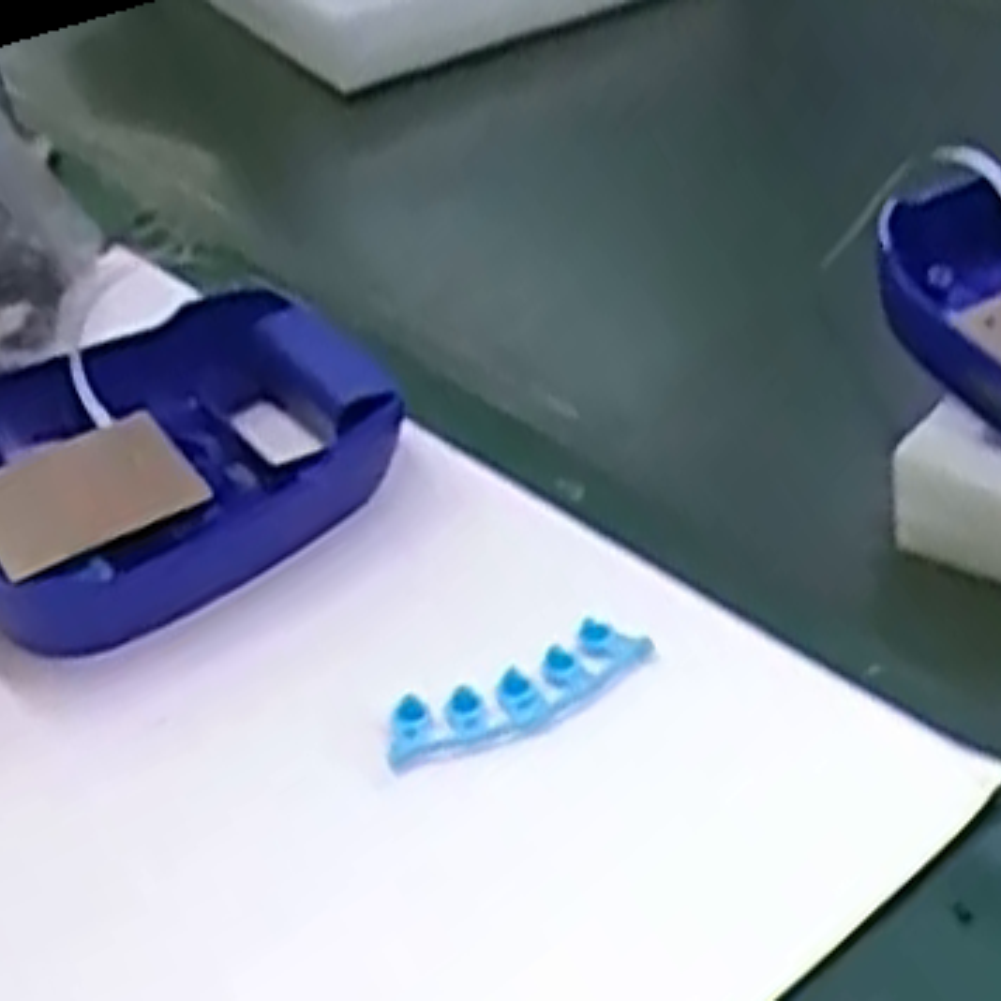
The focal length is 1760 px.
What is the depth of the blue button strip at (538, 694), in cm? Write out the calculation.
Edges: (387, 750), (650, 638)
Physical size ≈ 9.9 cm
Size in the image = √((650 - 387)² + (750 - 638)²) = 286 px
Depth = focal length × physical size / size in the image = 1760 × 9.9 / 286 = 60.9 cm
